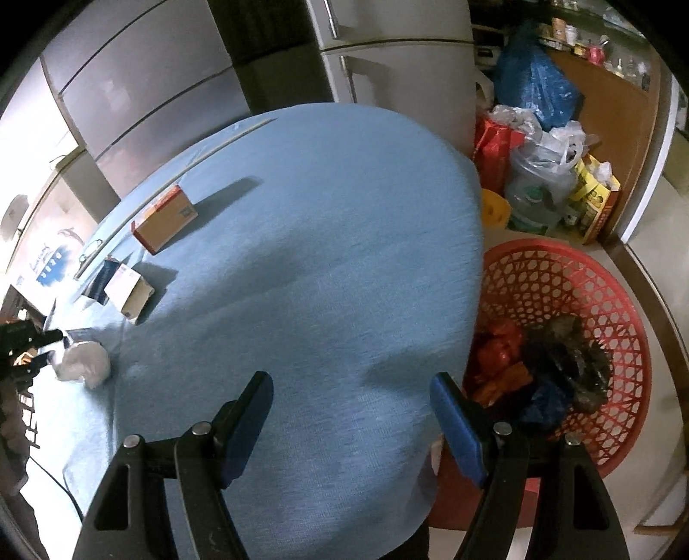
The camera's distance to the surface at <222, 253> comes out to 0.221 m.
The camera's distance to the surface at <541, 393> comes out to 0.205 m.
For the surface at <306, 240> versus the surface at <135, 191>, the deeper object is the surface at <135, 191>.
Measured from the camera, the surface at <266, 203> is 0.248 m away.
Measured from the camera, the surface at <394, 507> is 0.105 m away.
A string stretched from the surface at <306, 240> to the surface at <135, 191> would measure 0.652 m.
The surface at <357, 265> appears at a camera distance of 0.178 m.
